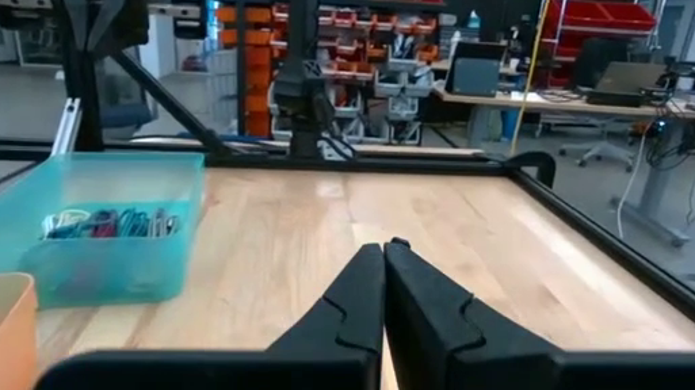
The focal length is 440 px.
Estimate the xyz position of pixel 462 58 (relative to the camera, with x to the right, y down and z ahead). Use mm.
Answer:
(581, -690, 2206)

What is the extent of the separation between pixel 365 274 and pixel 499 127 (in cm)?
444.4

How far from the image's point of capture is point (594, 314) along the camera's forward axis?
40.8 centimetres

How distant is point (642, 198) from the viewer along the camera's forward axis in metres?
2.768

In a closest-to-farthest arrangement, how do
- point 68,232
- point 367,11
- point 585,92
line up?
point 68,232, point 367,11, point 585,92

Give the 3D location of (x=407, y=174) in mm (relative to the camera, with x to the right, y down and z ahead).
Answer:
(103, -37, 766)

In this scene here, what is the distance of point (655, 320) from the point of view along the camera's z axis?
1.332 feet

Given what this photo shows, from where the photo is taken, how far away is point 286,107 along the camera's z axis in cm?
73.1

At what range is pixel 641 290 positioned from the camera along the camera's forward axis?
45.3cm

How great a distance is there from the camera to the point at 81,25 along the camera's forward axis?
1.238ft

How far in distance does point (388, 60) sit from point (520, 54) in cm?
285.6

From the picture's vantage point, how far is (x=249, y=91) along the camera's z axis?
2.707 meters

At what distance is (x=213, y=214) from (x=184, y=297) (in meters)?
0.187

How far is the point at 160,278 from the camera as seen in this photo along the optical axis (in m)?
0.382

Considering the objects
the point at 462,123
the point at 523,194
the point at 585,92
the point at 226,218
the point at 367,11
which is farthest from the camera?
the point at 462,123

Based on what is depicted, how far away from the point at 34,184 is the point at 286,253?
321 mm

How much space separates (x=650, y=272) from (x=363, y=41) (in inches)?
81.85

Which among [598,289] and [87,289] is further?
[598,289]

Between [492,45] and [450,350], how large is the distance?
2378 mm

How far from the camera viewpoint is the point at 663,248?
2502 mm

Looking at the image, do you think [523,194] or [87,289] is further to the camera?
[523,194]

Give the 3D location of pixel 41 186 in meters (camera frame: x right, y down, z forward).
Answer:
(-0.378, -0.011, 0.523)
